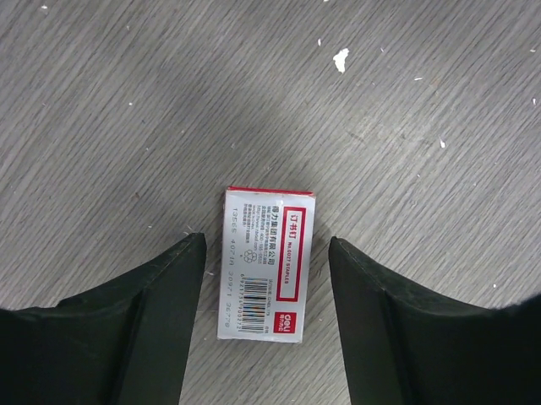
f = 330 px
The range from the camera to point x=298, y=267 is 0.15m.
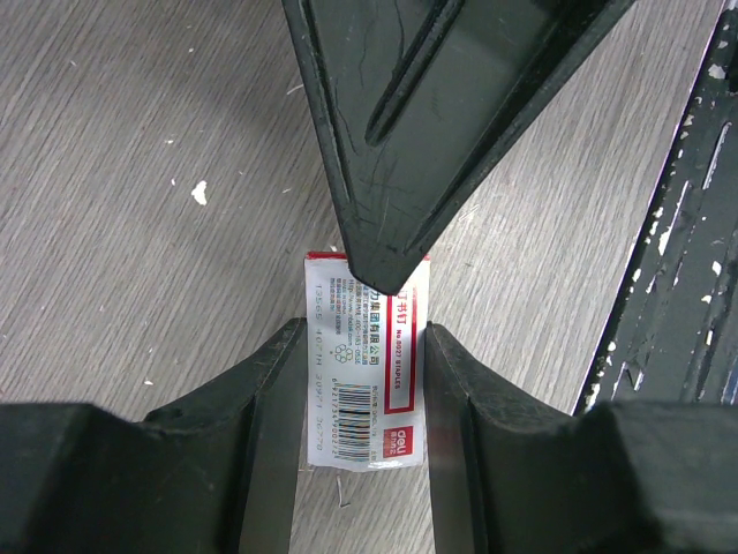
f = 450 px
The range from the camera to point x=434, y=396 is 0.11m.
